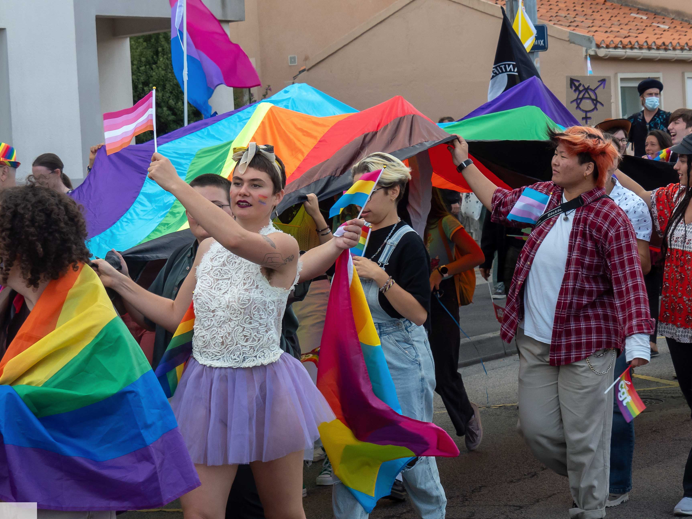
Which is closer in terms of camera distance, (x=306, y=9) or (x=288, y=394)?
(x=288, y=394)

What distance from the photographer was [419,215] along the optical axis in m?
5.94

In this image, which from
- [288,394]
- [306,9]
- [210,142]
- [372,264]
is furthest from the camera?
[306,9]

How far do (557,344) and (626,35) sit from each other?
50.5ft

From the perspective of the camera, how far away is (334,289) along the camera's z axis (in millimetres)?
4314

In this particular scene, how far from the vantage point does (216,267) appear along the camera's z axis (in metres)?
3.70

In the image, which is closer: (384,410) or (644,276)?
(384,410)

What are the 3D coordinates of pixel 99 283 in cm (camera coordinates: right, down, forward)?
(-82, 8, 319)

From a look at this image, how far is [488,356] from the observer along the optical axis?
10126mm

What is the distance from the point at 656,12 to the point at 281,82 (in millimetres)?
9457

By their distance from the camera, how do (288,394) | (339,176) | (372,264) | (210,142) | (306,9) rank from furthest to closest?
(306,9) → (210,142) → (339,176) → (372,264) → (288,394)

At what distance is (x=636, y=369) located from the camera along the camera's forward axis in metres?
8.96

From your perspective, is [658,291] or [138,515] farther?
[658,291]

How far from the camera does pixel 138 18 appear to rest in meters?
12.9

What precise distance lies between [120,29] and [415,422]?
10821 millimetres

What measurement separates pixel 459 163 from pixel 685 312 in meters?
1.52

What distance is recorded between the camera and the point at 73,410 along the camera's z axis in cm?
299

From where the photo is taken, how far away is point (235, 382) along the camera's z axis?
3605mm

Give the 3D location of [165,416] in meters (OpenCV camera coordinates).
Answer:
(-0.59, 0.51, 3.13)

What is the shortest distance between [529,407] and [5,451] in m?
2.75

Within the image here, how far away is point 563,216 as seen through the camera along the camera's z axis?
4.85m

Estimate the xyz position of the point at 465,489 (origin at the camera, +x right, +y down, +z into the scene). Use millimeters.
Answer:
(748, 1438, 5906)

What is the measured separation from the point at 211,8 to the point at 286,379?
34.6 feet
